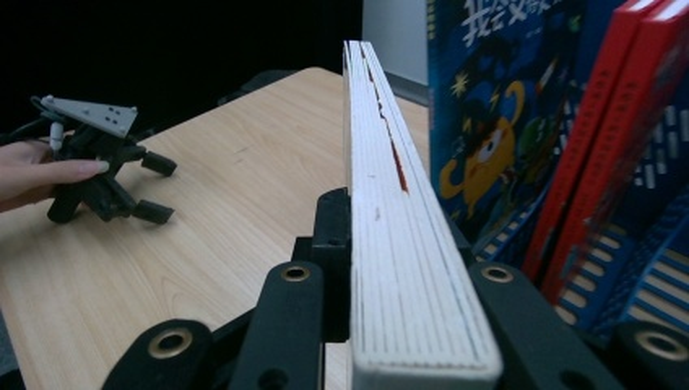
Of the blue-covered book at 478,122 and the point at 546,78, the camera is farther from the point at 546,78.
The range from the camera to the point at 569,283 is 313 millimetres.
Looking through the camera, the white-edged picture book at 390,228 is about 78 millimetres away.
